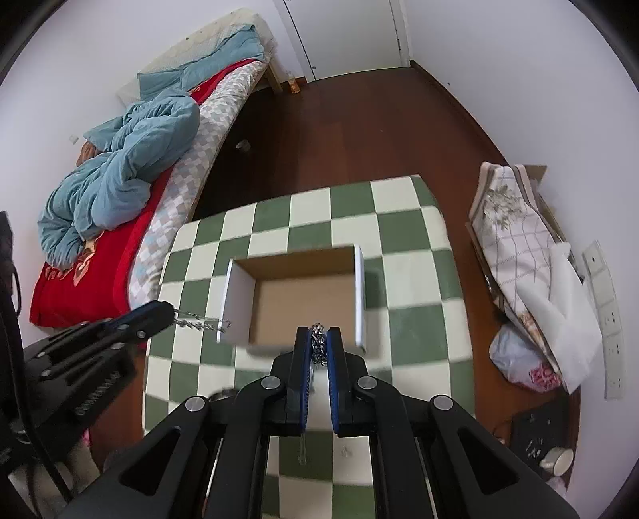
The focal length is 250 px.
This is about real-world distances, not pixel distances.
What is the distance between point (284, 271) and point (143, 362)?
110.2 centimetres

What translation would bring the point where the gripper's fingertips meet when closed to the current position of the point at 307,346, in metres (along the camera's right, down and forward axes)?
(-0.006, -0.004, -0.025)

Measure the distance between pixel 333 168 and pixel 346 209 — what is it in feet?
2.622

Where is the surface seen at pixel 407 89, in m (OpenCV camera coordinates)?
(0.638, -1.298, 1.319)

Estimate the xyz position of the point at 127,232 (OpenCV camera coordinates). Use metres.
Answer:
(-0.525, -0.107, 0.525)

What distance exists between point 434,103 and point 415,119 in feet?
0.911

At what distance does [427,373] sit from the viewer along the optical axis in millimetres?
268

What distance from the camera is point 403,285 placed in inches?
12.83

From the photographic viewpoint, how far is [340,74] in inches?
65.33

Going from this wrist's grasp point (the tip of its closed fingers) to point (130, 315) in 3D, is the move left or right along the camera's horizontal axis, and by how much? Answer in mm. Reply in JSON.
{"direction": "left", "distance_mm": 126}

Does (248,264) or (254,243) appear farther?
(254,243)

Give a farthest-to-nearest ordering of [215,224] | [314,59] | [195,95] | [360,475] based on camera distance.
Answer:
[314,59], [195,95], [215,224], [360,475]

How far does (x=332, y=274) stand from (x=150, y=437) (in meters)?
0.326

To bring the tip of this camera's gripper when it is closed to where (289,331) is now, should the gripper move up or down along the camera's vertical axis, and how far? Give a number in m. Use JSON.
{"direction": "down", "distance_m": 0.049}

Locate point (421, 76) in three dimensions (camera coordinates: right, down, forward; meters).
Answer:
(0.845, -1.586, 1.392)

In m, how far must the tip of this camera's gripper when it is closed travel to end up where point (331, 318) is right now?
0.207

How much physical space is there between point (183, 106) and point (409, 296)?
2.686 ft

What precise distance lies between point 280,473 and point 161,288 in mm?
431

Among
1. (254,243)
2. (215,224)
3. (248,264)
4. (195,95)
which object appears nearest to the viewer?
(248,264)

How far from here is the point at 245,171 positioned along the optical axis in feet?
4.231

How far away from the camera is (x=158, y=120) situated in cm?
57.2

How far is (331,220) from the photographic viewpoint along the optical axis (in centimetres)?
40.6

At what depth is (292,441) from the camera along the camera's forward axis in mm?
272

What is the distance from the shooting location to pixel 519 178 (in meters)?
0.485

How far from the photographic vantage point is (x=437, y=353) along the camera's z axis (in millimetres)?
274

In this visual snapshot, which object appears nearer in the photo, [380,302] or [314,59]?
[380,302]

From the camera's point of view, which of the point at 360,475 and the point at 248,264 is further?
the point at 248,264
